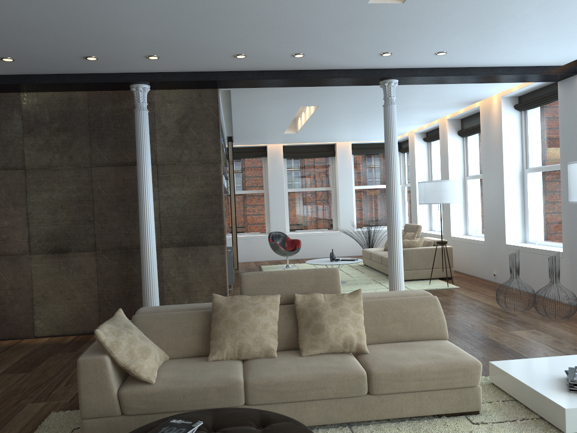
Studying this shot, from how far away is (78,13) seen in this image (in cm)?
385

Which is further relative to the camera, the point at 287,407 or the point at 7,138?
the point at 7,138

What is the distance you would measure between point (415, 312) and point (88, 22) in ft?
11.4

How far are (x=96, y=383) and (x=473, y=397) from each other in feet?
7.86

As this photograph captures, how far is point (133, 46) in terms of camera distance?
467 cm

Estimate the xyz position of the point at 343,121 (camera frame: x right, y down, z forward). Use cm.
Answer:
(106, -182, 960)

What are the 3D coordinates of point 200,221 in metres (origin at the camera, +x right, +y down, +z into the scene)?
(-1.07, 0.07, 6.10)

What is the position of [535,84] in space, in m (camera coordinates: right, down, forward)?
(3.49, -1.86, 7.05)

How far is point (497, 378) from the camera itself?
12.2ft

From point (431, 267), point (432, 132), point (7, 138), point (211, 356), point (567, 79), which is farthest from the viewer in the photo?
point (432, 132)

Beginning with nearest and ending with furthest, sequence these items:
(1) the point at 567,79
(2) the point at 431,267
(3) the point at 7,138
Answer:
(3) the point at 7,138 → (1) the point at 567,79 → (2) the point at 431,267

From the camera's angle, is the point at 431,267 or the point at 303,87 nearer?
the point at 303,87

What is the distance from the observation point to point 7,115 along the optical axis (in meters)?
5.84

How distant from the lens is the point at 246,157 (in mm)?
13112

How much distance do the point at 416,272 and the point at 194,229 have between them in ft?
14.3

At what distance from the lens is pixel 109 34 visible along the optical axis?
432cm

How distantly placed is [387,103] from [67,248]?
13.8 ft

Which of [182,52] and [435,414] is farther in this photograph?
[182,52]

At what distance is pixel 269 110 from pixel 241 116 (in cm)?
68

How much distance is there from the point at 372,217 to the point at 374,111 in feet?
17.3

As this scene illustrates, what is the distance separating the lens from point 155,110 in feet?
19.7

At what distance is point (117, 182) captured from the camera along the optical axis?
5.99 meters

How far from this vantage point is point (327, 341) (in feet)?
11.5
